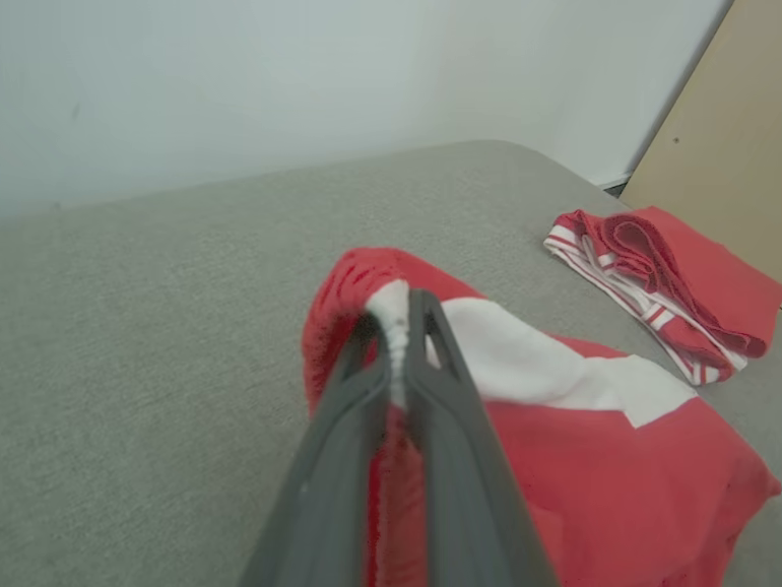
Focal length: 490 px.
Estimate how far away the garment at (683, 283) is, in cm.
34.8
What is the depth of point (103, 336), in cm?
23.7
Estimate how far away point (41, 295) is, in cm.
25.0
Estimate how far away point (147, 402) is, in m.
0.216
